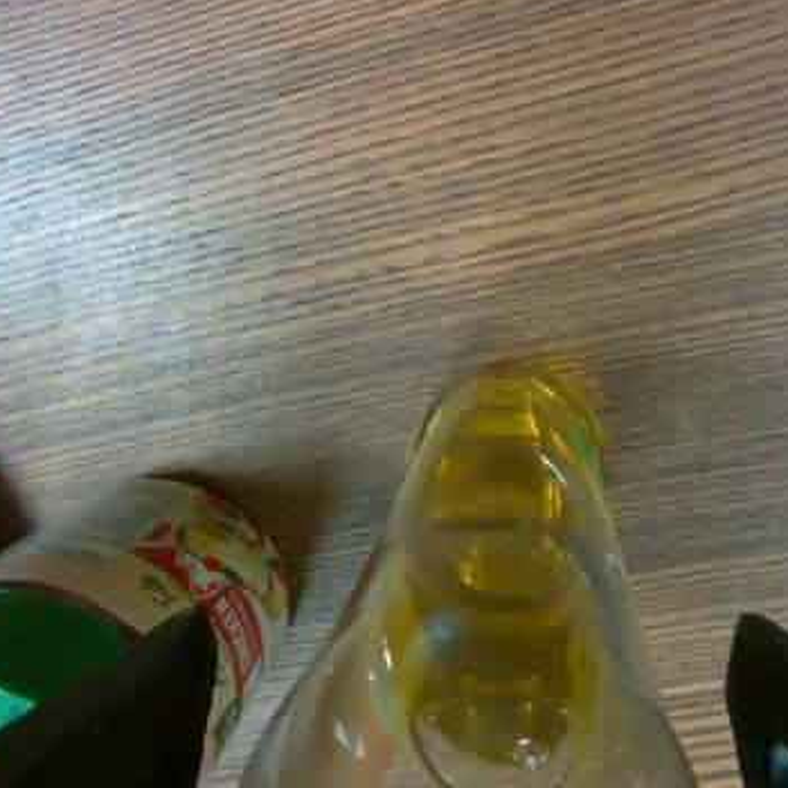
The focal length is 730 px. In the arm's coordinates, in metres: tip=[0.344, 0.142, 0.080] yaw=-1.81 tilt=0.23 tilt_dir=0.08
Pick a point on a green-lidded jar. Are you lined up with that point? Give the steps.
Green-lidded jar: at (158, 550)
Spot straight below the gripper: (498, 441)
Offset right in the picture ≈ -0.072 m
Offset up in the picture ≈ -0.016 m
Picture right, in the arm's axes = (cos(yaw), sin(yaw)) = (cos(-1.81), sin(-1.81)) = (-0.237, -0.972)
Picture up, in the arm's axes = (-sin(yaw), cos(yaw)) = (0.972, -0.237)
Move = offset right × picture right + offset up × picture up = -0.072 × (-0.237, -0.972) + (-0.016) × (0.972, -0.237) = (0.002, 0.074) m
New position = tip + move = (0.344, 0.142) + (0.002, 0.074) = (0.346, 0.216) m
Distance to move = √(0.002² + 0.074²) = 0.074 m
Lined up (within 0.02 m)? 0.074 ≥ 0.02, so no
